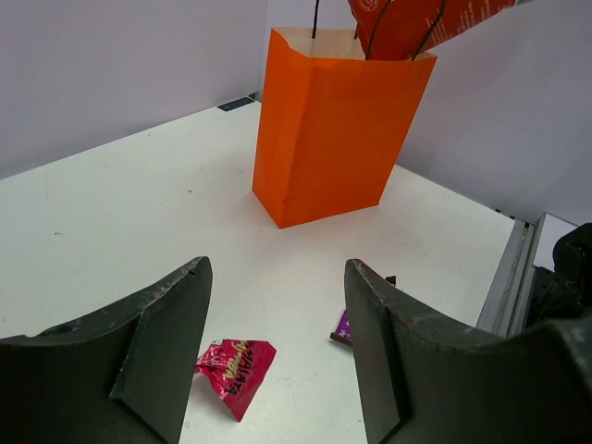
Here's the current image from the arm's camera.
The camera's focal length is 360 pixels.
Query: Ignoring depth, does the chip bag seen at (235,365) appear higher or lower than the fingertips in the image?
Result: In the image, the chip bag seen at (235,365) appears lower than the fingertips.
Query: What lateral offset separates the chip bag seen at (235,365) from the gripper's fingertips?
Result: Should be 5.0 centimetres to the left.
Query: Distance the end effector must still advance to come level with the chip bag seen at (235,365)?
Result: 4.1 centimetres or so.
